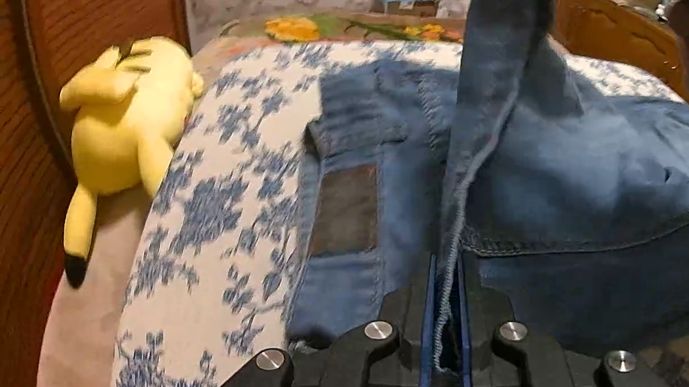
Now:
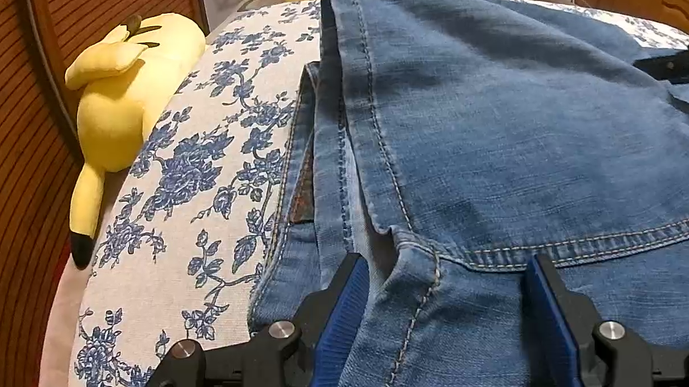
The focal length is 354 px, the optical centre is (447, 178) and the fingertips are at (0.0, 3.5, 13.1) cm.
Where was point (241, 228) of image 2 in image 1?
[266, 264]
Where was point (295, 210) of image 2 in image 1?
[313, 248]
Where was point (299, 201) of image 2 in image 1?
[316, 241]
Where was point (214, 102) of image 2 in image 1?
[225, 148]
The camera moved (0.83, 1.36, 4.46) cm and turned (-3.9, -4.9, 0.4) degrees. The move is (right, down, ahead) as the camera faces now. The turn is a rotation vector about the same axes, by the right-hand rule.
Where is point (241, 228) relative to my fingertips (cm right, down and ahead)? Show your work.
Same point in image 1: (266, 264)
Lens distortion: large, but it mostly cancels out here
With the camera's turn undone = (266, 264) rotated by (3.9, 4.9, -0.4) degrees = (305, 237)
Shift in x = 305 - 241 = 64 px
Pixels from centre = 305 - 447 = -142 px
Depth = (focal length · move right - pixels from centre · move ahead) / shift = (354 · 0.83 - (-142) · 4.46) / 64 = (293.82 - (-633.32)) / 64 = 927.14 / 64 = 14.5 cm
Right of the camera ≈ -9.7 cm
Down from the camera ≈ 2.4 cm
Offset = (right, down, depth) - fingertips = (-9.7, 2.4, 14.5) - (0.0, 3.5, 13.1) = (-9.7, -1.1, 1.4) cm
Would the fingertips close on that exact spot? no
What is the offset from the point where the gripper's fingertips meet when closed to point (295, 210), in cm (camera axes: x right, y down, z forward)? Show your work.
Same point in image 1: (313, 248)
Lens distortion: small
With the camera's turn undone = (313, 248) rotated by (3.9, 4.9, -0.4) degrees = (348, 222)
Shift in x = 348 - 295 = 53 px
Pixels from centre = 348 - 447 = -99 px
Depth = (focal length · move right - pixels from centre · move ahead) / shift = (354 · 0.83 - (-99) · 4.46) / 53 = (293.82 - (-441.54)) / 53 = 735.36 / 53 = 13.9 cm
Right of the camera ≈ -6.4 cm
Down from the camera ≈ 1.4 cm
Offset = (right, down, depth) - fingertips = (-6.4, 1.4, 13.9) - (0.0, 3.5, 13.1) = (-6.4, -2.1, 0.8) cm
Would the fingertips close on that exact spot? no
